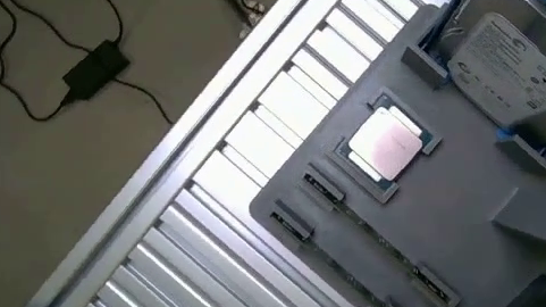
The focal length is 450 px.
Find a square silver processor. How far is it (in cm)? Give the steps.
Location: (386, 142)
Opposite edges: (363, 125), (408, 163)
Size in the image = sqrt((408 - 363)**2 + (163 - 125)**2) = 59 px
True size ~ 4.2 cm
Depth = focal length * true size / size in the image = 450 * 4.2 / 59 = 32.0 cm
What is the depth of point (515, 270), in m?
0.332
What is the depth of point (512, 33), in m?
0.211
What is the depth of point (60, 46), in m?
1.223
